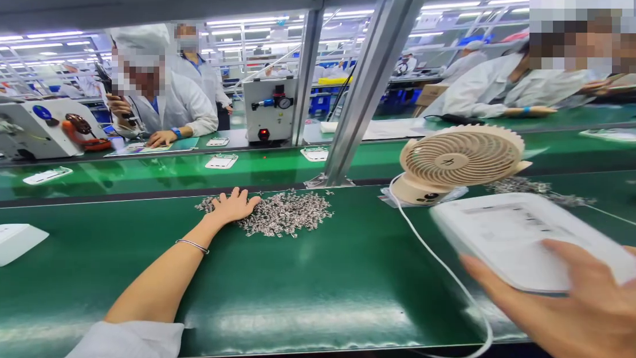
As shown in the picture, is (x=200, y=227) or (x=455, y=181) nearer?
(x=200, y=227)

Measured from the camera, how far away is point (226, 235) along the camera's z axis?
0.305 m

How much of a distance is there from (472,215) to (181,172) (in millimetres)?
1244

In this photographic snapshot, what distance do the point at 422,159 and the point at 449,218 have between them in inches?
7.21

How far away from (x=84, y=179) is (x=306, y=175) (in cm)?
106.6

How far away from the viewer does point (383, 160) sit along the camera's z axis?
91.4 centimetres

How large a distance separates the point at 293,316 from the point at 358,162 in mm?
760

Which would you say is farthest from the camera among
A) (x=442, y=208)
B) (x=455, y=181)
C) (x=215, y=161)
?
(x=215, y=161)

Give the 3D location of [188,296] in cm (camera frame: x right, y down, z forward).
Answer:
(-17.5, 22.5, 20.0)

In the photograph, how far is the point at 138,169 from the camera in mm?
731

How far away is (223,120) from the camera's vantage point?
2497 mm

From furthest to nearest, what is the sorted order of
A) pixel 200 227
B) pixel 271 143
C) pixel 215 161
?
pixel 271 143
pixel 215 161
pixel 200 227

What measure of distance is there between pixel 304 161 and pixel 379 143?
0.297 metres

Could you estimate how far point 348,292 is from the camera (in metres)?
0.268

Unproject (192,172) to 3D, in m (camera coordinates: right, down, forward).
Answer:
(-0.804, -0.073, 1.038)

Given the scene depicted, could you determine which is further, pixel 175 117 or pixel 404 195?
pixel 175 117

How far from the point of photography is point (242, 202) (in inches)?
13.75

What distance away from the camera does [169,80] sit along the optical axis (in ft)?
2.231

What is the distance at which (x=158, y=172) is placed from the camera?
0.786m

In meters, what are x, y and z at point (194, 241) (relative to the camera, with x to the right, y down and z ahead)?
(-0.179, 0.127, 0.227)

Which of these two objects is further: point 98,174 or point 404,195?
point 98,174

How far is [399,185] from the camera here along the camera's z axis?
1.636 ft

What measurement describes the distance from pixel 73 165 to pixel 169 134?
476 millimetres
